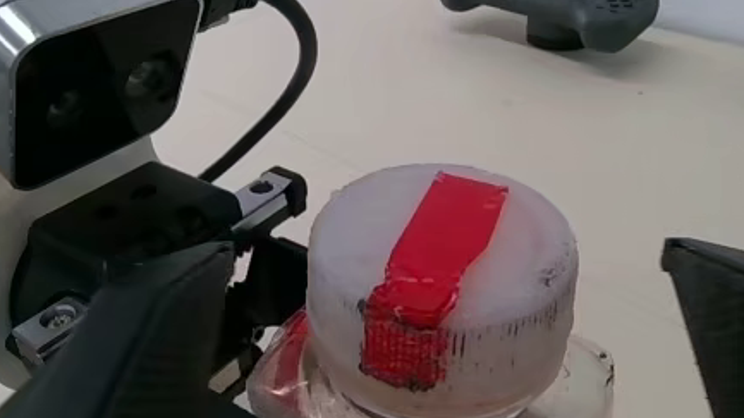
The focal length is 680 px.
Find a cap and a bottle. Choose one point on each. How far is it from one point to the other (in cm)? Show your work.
Cap: pixel (445, 264), depth ≈ 8.8 cm
Bottle: pixel (433, 379), depth ≈ 8.7 cm
Difference across the image ≈ 1.5 cm
Depth difference = 8.8 − 8.7 = 0.1 cm
Straight-line distance = √(difference across the image² + depth difference²) = √(1.5² + 0.1²) = 1.5 cm
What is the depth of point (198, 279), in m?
0.085
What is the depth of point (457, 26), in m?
0.695
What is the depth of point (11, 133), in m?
0.116
